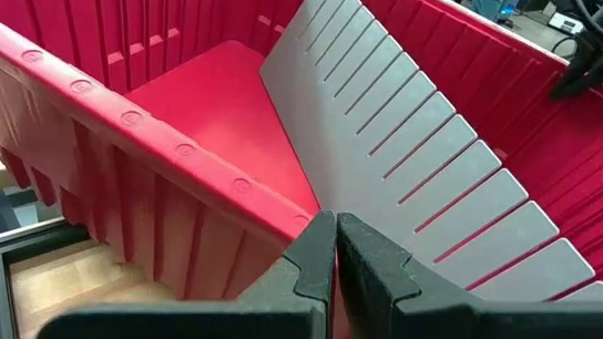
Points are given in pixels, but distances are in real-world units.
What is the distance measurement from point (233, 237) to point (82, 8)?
264 mm

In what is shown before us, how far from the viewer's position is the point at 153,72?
412 mm

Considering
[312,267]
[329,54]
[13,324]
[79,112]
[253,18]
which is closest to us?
[312,267]

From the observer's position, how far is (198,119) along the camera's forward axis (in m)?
0.400

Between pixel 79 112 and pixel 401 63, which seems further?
pixel 401 63

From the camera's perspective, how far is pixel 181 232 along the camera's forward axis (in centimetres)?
20.6

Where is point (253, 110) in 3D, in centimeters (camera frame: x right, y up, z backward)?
(-5.9, 7.2, -43.8)

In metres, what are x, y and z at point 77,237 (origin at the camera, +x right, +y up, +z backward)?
(-0.218, -0.066, -0.347)

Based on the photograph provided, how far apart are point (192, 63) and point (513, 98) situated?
404 mm

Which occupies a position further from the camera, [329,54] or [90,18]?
[329,54]

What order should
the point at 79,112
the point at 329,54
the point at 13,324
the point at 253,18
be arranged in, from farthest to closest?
the point at 253,18, the point at 329,54, the point at 13,324, the point at 79,112

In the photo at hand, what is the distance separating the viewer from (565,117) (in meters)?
0.416

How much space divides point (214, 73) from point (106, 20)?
14.9 centimetres

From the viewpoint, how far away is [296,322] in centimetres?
3.5

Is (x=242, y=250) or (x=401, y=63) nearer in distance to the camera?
(x=242, y=250)

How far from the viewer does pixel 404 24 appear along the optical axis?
0.435m

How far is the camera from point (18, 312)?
0.295 metres

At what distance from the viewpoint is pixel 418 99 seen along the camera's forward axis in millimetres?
298

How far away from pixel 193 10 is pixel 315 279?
43.9 cm

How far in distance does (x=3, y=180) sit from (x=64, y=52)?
0.159 m

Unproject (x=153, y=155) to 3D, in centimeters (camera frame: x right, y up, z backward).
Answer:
(-6.6, 0.6, -16.0)

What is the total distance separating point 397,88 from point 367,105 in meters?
0.034

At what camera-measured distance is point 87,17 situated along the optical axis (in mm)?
311
